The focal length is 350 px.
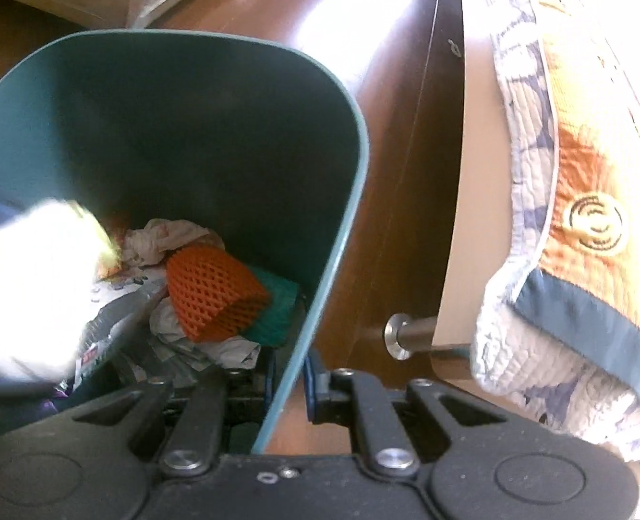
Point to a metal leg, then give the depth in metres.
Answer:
(408, 332), 0.514 metres

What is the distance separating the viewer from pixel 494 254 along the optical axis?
33.9 centimetres

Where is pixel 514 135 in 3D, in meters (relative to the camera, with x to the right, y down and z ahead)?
(0.243, -0.155, 0.378)

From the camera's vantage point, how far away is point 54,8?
29.4 cm

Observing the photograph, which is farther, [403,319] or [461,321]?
[403,319]

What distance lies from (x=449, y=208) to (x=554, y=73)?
381 mm

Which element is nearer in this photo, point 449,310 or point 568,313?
point 568,313

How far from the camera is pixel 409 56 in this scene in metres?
0.804

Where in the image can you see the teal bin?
[345,213]

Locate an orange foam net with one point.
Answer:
(214, 291)

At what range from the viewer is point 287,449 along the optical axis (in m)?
0.413

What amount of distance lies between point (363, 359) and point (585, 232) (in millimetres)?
350

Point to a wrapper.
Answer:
(124, 309)

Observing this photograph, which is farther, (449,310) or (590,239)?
(449,310)

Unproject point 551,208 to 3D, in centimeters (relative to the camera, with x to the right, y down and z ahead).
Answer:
(21.8, -4.9, 28.3)

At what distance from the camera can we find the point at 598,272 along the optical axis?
0.737ft

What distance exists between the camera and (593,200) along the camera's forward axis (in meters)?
0.253

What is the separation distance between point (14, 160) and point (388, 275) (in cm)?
51.5

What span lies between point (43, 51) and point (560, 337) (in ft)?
1.186

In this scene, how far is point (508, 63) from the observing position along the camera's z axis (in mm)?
425

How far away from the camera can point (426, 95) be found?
0.779 m
